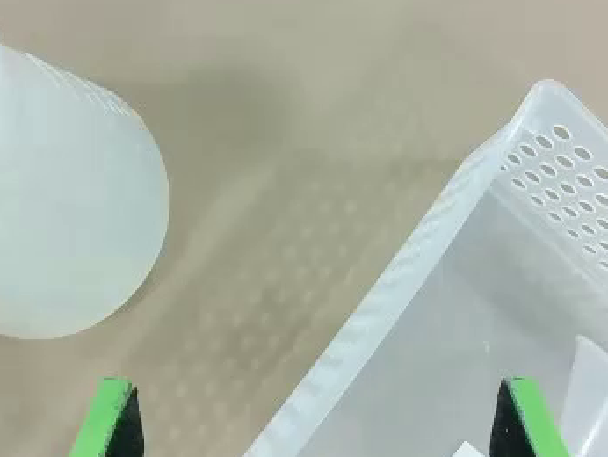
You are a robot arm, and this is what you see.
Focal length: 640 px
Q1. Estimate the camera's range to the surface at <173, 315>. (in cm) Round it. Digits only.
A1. 26

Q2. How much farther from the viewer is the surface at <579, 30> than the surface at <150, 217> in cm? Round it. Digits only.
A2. 7

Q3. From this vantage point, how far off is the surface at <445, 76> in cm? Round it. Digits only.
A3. 29

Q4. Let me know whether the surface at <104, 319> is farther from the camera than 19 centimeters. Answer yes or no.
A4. yes

